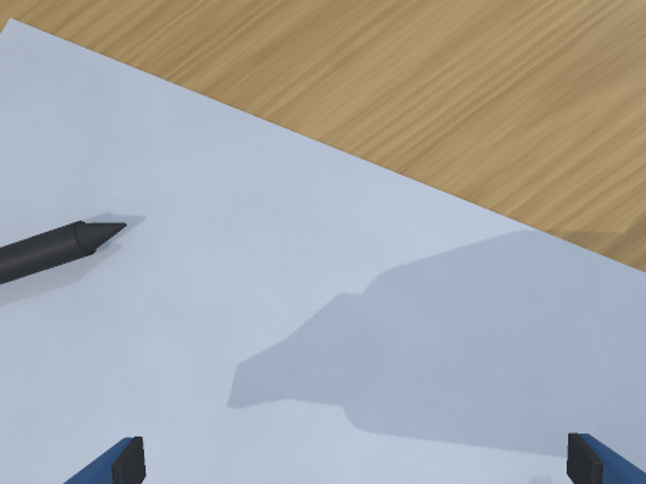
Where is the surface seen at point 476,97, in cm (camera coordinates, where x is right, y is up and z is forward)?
(5.0, 4.7, 18.0)

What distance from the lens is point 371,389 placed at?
0.16m

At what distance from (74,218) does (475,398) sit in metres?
0.15

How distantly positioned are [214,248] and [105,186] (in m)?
0.05

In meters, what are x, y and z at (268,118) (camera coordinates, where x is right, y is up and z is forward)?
(-0.019, 0.044, 0.195)

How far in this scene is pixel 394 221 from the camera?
175mm

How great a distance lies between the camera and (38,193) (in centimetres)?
20.9

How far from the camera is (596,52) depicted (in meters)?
0.17

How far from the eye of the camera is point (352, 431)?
0.530 ft

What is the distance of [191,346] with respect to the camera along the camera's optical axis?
180 mm

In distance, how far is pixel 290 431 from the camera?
16.6cm

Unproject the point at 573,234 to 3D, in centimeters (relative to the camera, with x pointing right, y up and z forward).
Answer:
(7.4, 0.2, 16.2)

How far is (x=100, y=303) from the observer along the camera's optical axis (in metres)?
0.19

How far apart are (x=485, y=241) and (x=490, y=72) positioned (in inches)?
2.26

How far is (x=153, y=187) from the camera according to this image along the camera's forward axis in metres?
0.20

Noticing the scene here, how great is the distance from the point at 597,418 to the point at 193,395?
4.72 inches
